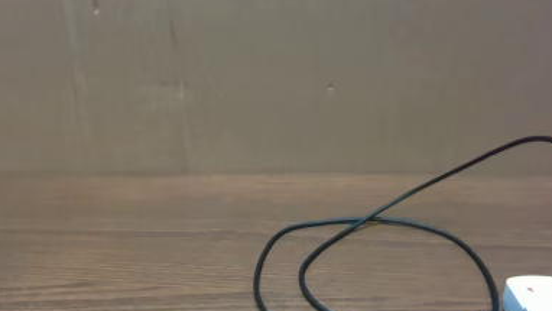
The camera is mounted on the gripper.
**Depth order question: does the spot at (289, 171) come after the spot at (549, 298) going away from the camera?**
yes

**Tell me the distance from the viewpoint to the spot at (0, 47). Tell me briefly.**
24.1 in or so.

**In this image, is the spot at (156, 10) over 30 in away from the camera?**
no

**Checking: how far is the spot at (536, 116) from my camera right now? Tell me briefly.**
23.8 in or so.

**How far would I have to move to get from the spot at (536, 116) to the spot at (165, 129) in a straight line? Tell me briefly.**
18.3 in

